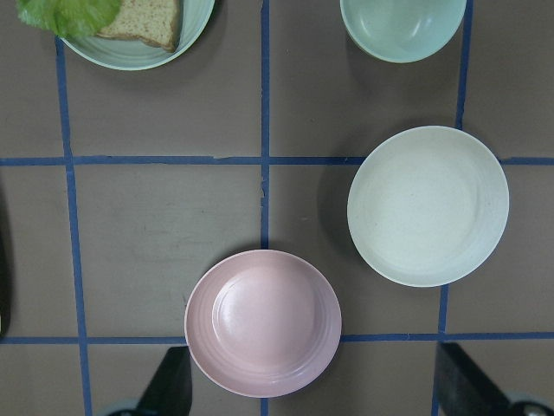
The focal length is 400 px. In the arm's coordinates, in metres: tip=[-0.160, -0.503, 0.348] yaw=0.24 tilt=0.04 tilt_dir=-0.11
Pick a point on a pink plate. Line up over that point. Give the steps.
Pink plate: pixel (262, 315)
Where the gripper would land: (280, 219)
Error right in the image ≈ -0.027 m
Error up in the image ≈ -0.131 m
Image right, in the arm's axes = (cos(yaw), sin(yaw)) = (cos(0.24), sin(0.24)) = (0.971, 0.238)
Image up, in the arm's axes = (-sin(yaw), cos(yaw)) = (-0.238, 0.971)
Move = error right × image right + error up × image up = -0.027 × (0.971, 0.238) + (-0.131) × (-0.238, 0.971) = (0.005, -0.134) m
New position = tip + move = (-0.160, -0.503) + (0.005, -0.134) = (-0.155, -0.637) m
Distance to move = √(0.005² + (-0.134)²) = 0.134 m
Lined up before moving (within 0.02 m)? 0.134 ≥ 0.02, so no
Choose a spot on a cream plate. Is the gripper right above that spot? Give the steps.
Cream plate: pixel (429, 199)
Where the gripper would land: (280, 219)
Error right in the image ≈ 0.191 m
Error up in the image ≈ 0.020 m
Image right, in the arm's axes = (cos(yaw), sin(yaw)) = (cos(0.24), sin(0.24)) = (0.971, 0.238)
Image up, in the arm's axes = (-sin(yaw), cos(yaw)) = (-0.238, 0.971)
Move = error right × image right + error up × image up = 0.191 × (0.971, 0.238) + 0.020 × (-0.238, 0.971) = (0.181, 0.065) m
New position = tip + move = (-0.160, -0.503) + (0.181, 0.065) = (0.021, -0.438) m
Distance to move = √(0.181² + 0.065²) = 0.192 m
Lined up (within 0.02 m)? 0.192 ≥ 0.02, so no
